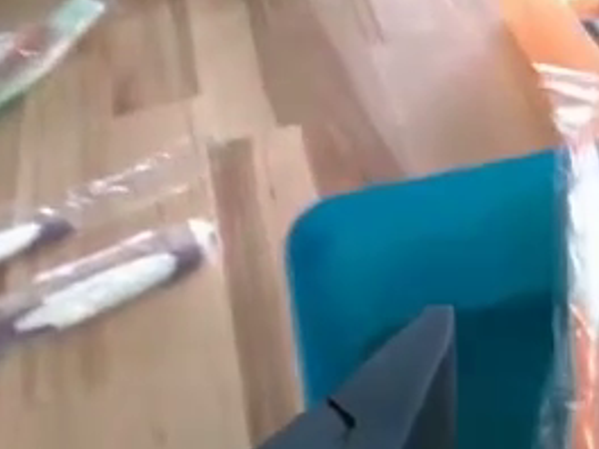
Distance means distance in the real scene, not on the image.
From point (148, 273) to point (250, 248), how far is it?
1.60 inches

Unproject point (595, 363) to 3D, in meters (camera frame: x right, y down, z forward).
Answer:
(0.082, 0.039, 0.193)

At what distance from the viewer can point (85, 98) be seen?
409 mm

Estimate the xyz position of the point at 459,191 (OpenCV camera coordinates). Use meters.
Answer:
(0.053, -0.011, 0.237)

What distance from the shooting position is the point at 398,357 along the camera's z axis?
3.31 inches

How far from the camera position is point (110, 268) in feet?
1.065

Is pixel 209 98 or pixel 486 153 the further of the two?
pixel 209 98

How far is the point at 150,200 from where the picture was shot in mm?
349

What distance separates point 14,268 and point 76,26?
0.174 meters

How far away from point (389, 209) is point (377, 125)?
0.119 m

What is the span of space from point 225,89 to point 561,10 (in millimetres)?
179

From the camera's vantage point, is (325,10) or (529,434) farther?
(325,10)

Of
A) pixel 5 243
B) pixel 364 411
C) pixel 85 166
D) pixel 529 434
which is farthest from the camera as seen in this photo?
pixel 85 166

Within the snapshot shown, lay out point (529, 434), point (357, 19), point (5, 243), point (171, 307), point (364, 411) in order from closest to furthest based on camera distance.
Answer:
point (364, 411) < point (529, 434) < point (171, 307) < point (5, 243) < point (357, 19)

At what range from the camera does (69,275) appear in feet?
1.074

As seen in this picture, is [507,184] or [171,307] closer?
[507,184]

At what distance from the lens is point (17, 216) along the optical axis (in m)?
0.359

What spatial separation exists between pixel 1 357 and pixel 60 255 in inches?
1.87

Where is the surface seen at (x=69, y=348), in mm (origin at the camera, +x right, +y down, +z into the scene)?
(-84, 46, 306)

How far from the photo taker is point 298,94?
0.379 m

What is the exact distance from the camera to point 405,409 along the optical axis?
71mm

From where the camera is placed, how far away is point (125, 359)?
0.973ft

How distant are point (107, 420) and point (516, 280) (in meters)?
0.153
